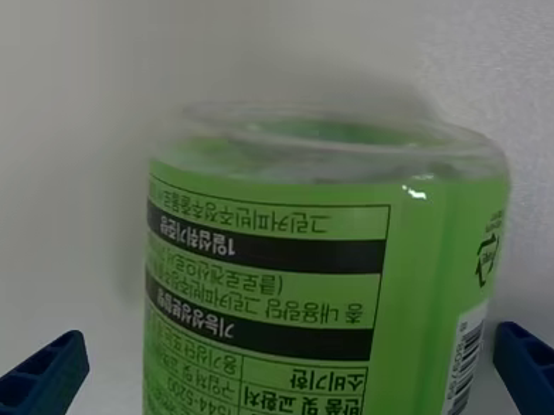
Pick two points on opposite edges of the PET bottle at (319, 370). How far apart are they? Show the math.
True size ≈ 5.6 cm
Edges: (143, 367), (473, 373)
Size in the image = sqrt((473 - 143)^2 + (373 - 367)^2) = 330 px
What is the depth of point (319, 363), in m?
0.077
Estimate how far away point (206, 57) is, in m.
0.128
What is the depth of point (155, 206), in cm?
8.8
